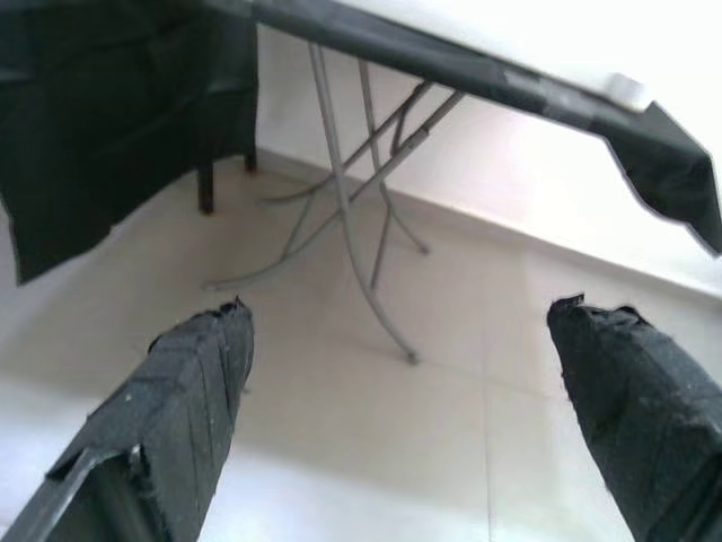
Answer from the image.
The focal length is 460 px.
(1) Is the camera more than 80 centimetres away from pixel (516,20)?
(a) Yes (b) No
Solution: b
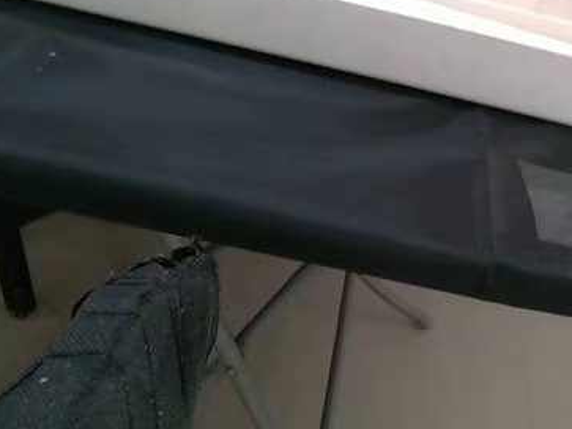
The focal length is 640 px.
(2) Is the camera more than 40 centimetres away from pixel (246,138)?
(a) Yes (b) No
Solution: b
